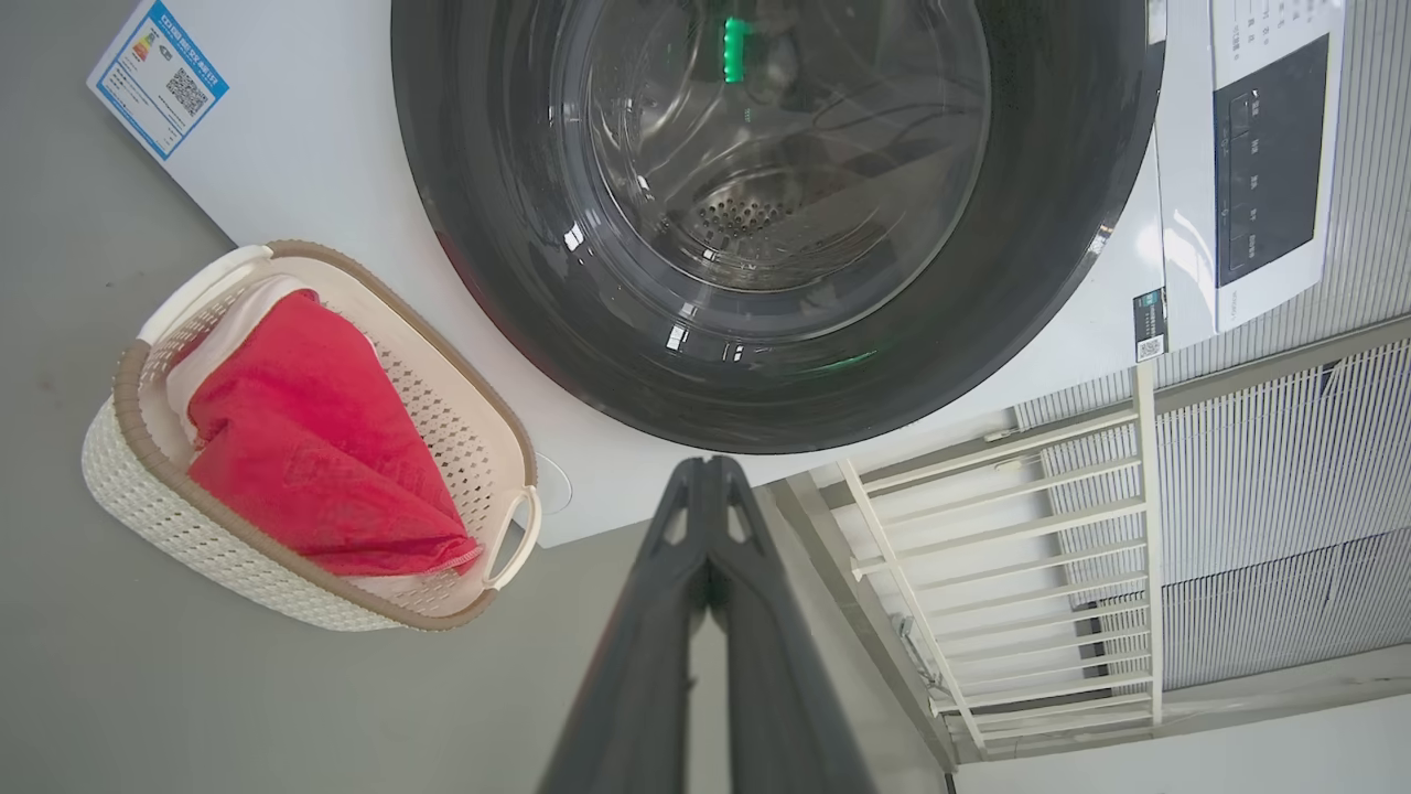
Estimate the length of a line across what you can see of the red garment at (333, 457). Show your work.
Actual size ≈ 23.2 cm
Endpoints: (226, 358), (450, 566)
Size in pixels = √((450 - 226)² + (566 - 358)²) = 306 px
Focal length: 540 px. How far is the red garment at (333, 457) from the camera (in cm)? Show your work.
Distance from the camera = focal length × actual size / size in pixels = 540 × 23.2 / 306 = 40.9 cm
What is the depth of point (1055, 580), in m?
1.808
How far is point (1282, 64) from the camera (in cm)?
30.3
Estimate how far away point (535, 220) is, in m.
0.438
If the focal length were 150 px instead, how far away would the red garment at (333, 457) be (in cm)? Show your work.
Distance from the camera = focal length × actual size / size in pixels = 150 × 23.2 / 306 = 11.4 cm
